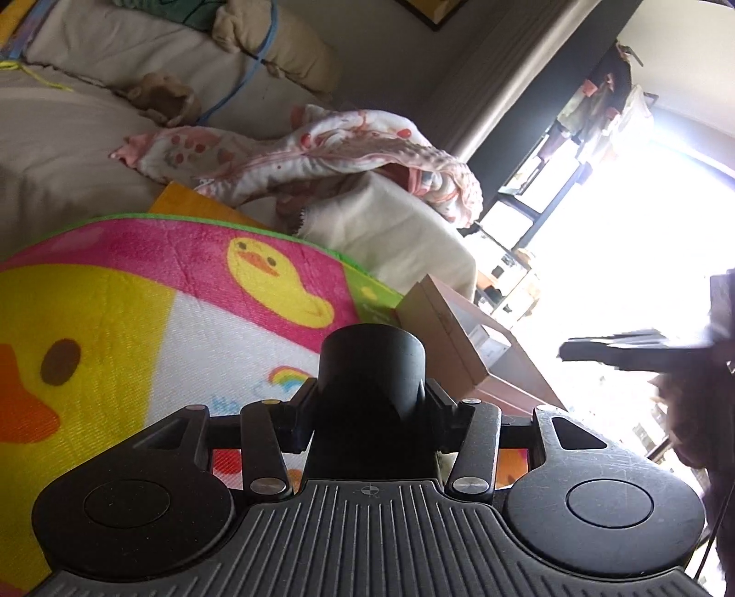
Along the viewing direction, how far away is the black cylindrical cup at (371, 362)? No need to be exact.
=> 11 centimeters
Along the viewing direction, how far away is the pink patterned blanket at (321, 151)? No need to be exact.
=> 47 centimeters
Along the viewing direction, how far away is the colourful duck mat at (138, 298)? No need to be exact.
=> 18 centimeters
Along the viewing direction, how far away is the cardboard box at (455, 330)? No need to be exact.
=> 35 centimeters
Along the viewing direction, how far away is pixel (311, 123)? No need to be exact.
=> 47 centimeters
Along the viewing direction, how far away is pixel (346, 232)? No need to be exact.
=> 48 centimeters
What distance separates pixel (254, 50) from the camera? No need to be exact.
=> 73 centimeters
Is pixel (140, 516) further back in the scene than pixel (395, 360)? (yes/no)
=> no
